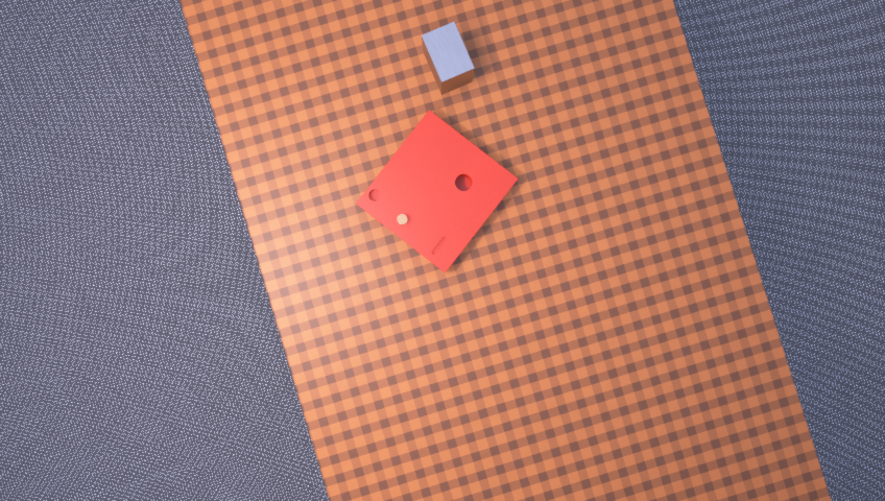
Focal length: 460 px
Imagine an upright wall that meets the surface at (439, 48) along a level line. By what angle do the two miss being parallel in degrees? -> 90
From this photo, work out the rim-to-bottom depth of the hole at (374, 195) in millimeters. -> 7
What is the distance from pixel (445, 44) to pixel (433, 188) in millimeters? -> 215
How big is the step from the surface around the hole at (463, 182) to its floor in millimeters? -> 21
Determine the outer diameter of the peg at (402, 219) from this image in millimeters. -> 16
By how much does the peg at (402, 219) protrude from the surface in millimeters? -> 7
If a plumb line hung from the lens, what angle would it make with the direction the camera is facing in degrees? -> 1
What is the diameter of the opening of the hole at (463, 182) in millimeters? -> 27
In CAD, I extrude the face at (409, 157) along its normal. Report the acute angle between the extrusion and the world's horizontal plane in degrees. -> 90
